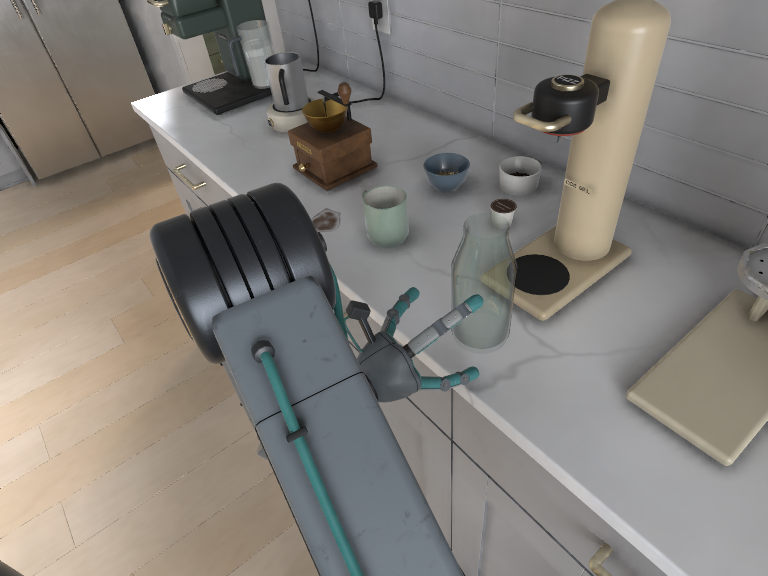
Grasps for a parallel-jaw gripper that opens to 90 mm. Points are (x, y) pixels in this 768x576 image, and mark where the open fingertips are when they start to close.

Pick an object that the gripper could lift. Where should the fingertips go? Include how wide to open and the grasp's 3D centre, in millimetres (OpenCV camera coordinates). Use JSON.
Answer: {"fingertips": [[363, 221], [410, 215]], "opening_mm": 90, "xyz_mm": [6, -130, 966]}

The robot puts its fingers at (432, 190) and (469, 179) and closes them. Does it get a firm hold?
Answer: Yes

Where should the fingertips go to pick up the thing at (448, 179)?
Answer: [[429, 189], [471, 182]]

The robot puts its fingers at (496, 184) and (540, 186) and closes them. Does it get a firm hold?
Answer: Yes

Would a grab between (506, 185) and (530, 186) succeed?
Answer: No

